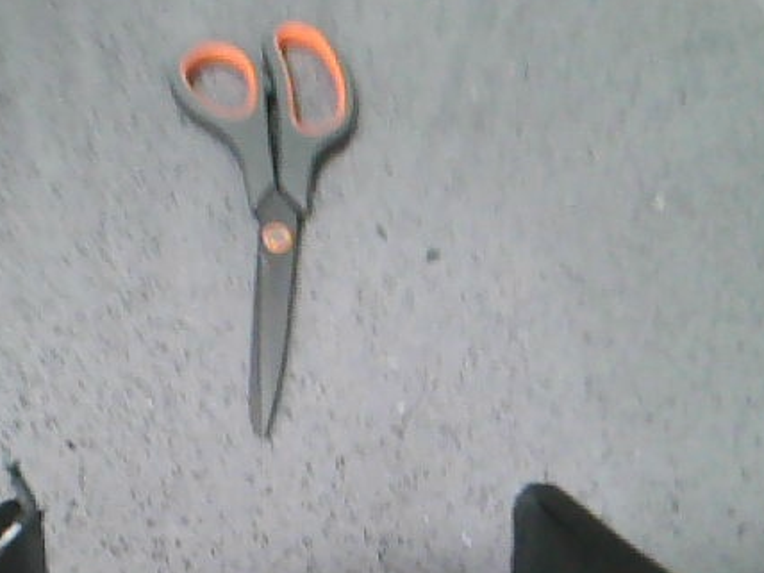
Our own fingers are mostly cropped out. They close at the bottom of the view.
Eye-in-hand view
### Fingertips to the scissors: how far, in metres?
0.255

